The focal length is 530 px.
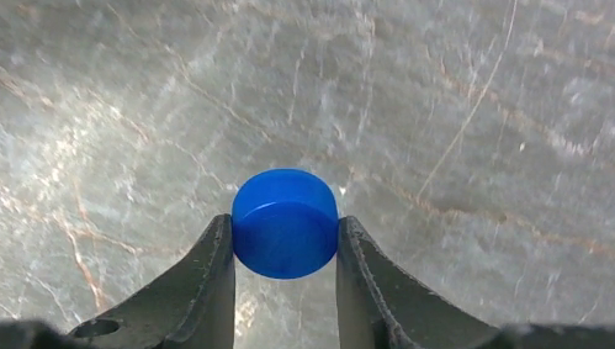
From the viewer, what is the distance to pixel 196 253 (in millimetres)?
112

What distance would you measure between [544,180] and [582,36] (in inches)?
2.89

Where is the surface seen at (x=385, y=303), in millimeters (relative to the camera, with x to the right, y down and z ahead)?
(12, 21, 86)

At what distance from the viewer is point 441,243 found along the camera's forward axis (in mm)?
270

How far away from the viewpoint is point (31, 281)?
0.265 m

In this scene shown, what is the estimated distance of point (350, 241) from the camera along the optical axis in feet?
0.394

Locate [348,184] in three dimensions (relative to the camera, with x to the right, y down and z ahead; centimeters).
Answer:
(2.0, 0.5, 26.6)

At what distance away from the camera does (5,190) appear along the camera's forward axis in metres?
0.260

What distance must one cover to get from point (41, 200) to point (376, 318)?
0.232 meters

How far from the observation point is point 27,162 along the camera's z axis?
26.0cm

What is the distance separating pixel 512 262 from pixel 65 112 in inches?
9.26

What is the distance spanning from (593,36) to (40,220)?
0.289 metres

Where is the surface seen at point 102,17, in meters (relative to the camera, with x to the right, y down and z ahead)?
(-0.099, -0.076, 0.254)

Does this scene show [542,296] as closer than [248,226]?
No

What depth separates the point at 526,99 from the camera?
0.870 feet

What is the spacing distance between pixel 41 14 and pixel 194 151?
0.326ft

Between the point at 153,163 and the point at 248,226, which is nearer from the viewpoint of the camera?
the point at 248,226

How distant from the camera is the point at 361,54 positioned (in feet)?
0.854

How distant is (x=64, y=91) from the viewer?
0.257m

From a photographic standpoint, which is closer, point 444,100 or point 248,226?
point 248,226

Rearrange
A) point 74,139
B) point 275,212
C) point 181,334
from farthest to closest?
point 74,139, point 275,212, point 181,334

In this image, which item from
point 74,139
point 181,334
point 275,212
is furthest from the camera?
point 74,139
